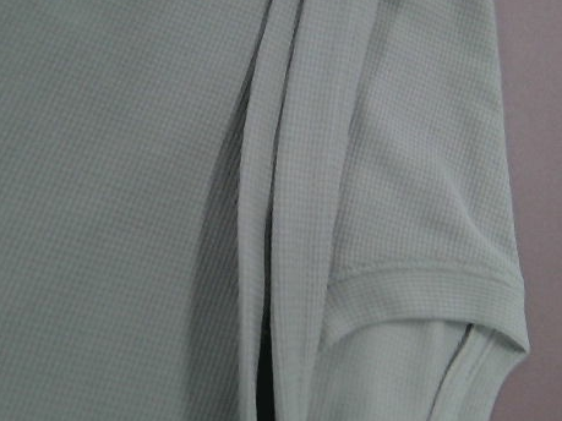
[request] Judging by depth only, is pixel x=543, y=34 nearer to the viewer than pixel x=169, y=291? Write 1 for yes and 0 for no.
[reply] 0
[request] Which one is more distant from the lens: pixel x=131, y=245 or pixel x=513, y=392?
[reply] pixel x=513, y=392
[request] Judging from the image, how far is pixel x=250, y=388 from pixel x=543, y=34?
[reply] 20.3 cm
[request] how far is pixel x=513, y=392 from pixel x=294, y=377 in real life
[reply] 9.0 cm
[request] How far does the camera sit from pixel x=159, y=419?
[reply] 17.3 cm
